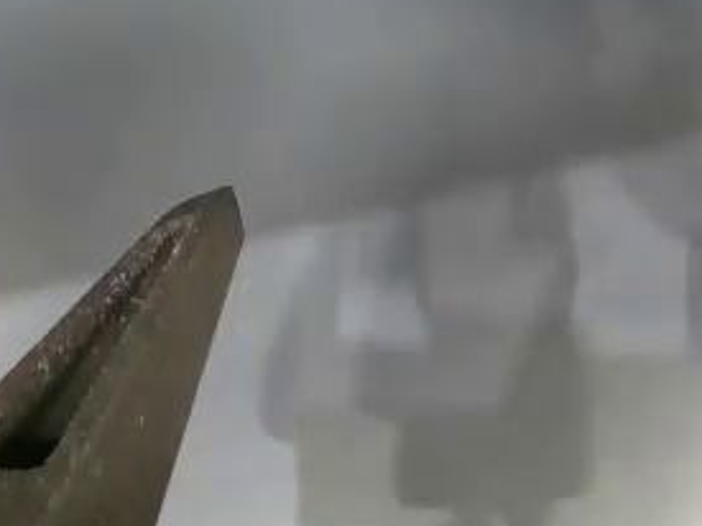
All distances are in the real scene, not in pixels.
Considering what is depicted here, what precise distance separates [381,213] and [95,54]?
117mm

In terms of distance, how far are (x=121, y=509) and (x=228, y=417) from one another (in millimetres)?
166

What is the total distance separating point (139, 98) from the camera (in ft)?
0.98

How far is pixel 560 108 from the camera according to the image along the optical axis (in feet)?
0.91

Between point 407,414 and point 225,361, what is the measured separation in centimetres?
5.8

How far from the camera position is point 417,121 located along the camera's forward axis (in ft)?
0.93

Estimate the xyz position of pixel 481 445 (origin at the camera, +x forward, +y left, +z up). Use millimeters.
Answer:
(246, -40, -55)

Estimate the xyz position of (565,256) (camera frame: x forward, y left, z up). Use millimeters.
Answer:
(260, -69, 2)

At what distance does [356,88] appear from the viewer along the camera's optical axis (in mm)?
290

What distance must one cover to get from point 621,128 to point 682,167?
0.080ft

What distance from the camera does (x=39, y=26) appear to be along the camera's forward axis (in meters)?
0.31

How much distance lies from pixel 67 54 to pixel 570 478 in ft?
0.73

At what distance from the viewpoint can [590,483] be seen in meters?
0.24

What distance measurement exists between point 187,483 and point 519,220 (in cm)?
12.9

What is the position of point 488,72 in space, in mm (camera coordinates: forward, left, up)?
(285, -49, 66)

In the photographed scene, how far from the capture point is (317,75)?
0.29 m

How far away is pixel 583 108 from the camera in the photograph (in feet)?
0.90

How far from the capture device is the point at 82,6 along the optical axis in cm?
31.4
